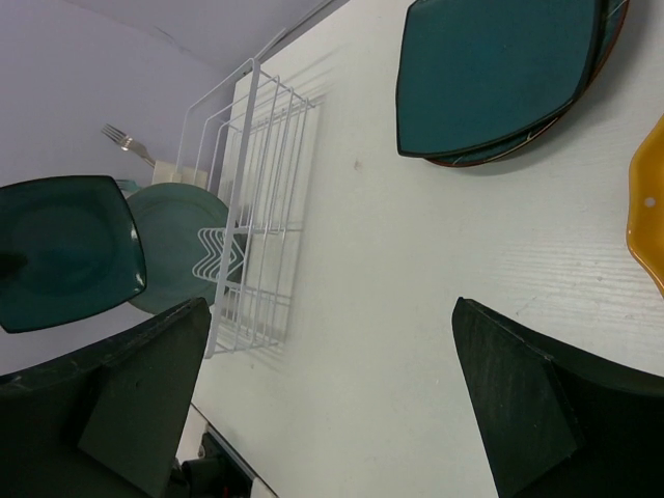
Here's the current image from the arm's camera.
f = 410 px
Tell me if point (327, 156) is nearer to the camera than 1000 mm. yes
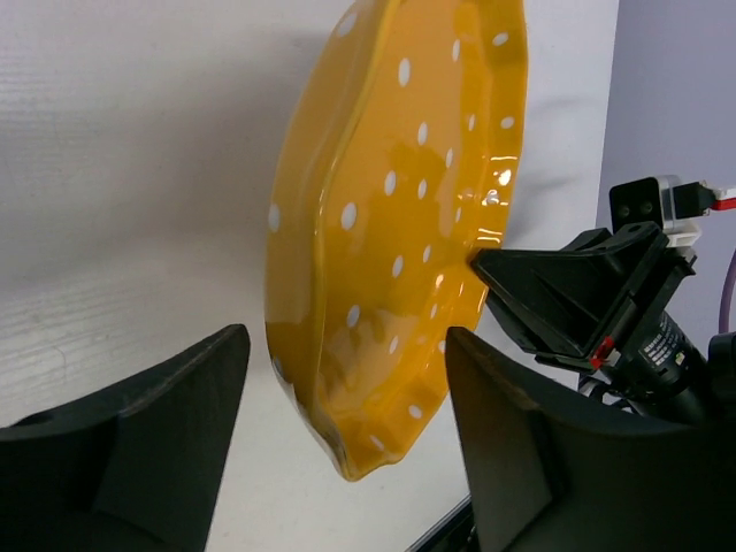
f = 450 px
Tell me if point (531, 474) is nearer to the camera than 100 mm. yes
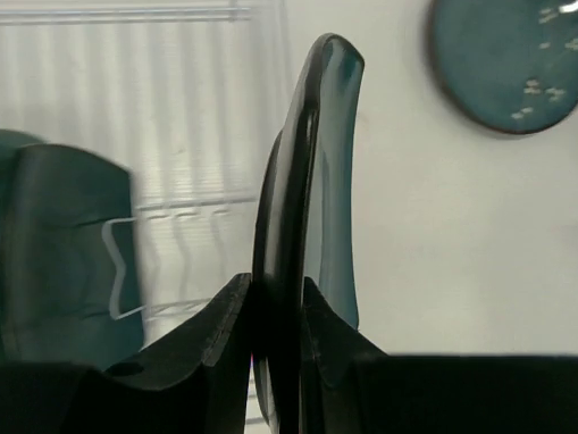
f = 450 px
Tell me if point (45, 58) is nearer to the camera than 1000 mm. yes
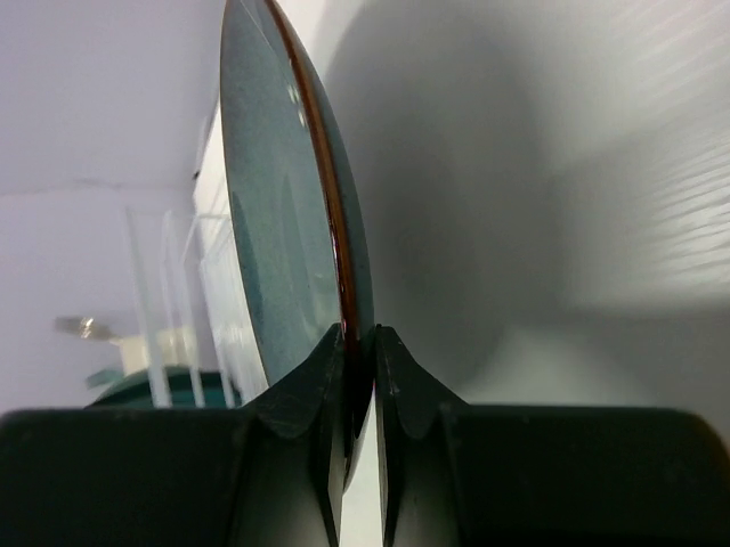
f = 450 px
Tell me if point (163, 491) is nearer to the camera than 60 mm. yes
